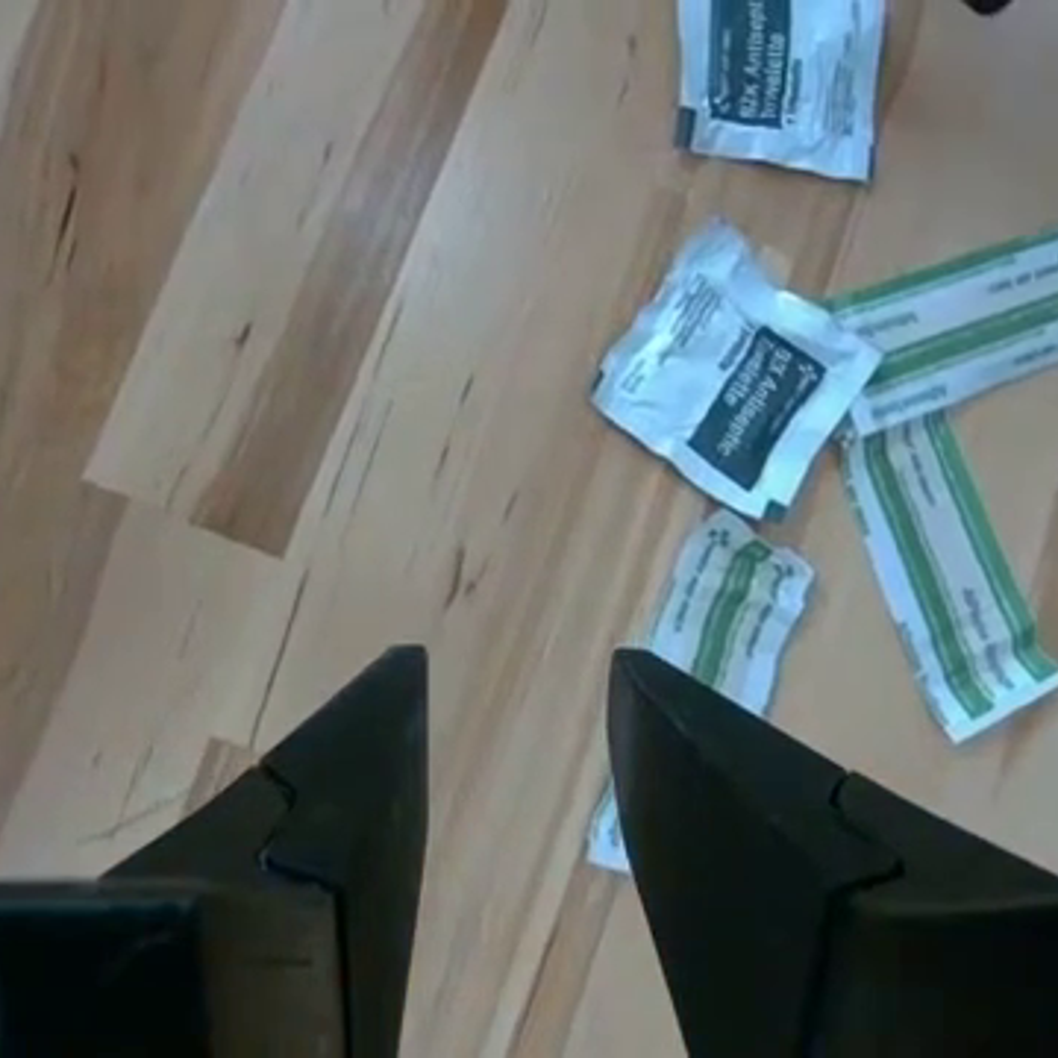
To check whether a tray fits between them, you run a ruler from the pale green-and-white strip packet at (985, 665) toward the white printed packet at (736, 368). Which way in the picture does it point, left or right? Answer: left
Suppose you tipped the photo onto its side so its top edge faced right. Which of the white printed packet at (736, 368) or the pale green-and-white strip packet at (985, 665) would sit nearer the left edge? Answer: the pale green-and-white strip packet
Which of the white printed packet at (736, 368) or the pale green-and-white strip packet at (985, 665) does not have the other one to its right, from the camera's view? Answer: the pale green-and-white strip packet
